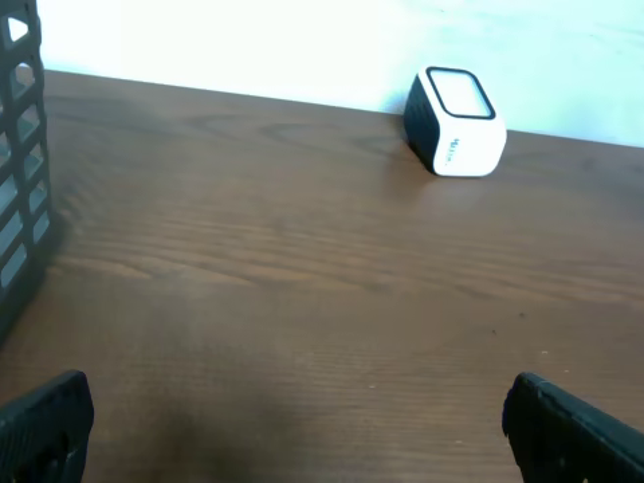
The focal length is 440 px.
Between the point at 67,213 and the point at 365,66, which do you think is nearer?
the point at 67,213

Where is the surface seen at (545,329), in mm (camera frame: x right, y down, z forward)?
(180, 71, 362)

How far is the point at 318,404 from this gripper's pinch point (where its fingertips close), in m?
0.184

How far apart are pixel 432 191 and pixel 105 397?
0.382 metres

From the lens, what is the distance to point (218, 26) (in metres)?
0.522

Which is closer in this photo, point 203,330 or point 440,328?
point 203,330

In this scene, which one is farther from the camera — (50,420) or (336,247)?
(336,247)

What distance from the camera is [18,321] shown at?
259mm

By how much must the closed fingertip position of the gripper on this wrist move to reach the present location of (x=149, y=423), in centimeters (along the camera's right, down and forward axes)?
(-8.9, 6.7, 14.0)

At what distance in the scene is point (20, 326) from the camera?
0.843 feet

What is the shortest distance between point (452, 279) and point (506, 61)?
1.272 feet

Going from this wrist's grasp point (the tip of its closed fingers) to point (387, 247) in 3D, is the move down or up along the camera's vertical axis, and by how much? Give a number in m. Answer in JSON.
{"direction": "up", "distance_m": 0.029}

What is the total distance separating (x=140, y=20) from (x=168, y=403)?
0.460 m

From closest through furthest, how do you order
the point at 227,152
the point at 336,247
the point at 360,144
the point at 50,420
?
the point at 50,420
the point at 336,247
the point at 227,152
the point at 360,144

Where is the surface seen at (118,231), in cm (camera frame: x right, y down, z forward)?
(-16.2, -0.8, 33.7)

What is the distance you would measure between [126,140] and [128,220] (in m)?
0.133

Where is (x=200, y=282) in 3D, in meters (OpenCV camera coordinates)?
(-0.090, 0.030, 0.317)

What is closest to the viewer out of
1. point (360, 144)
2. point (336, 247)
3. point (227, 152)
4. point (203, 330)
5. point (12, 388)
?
point (12, 388)

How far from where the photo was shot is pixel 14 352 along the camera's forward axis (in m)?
0.244

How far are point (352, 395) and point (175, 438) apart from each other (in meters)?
0.109

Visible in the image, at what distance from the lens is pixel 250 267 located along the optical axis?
0.341 metres

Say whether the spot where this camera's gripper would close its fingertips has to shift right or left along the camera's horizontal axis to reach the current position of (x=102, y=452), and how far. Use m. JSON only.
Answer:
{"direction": "left", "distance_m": 0.107}

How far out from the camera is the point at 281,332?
0.988 feet

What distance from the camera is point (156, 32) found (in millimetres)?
517

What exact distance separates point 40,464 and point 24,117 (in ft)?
0.682

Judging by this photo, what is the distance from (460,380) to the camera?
0.305m

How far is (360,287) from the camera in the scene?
0.352m
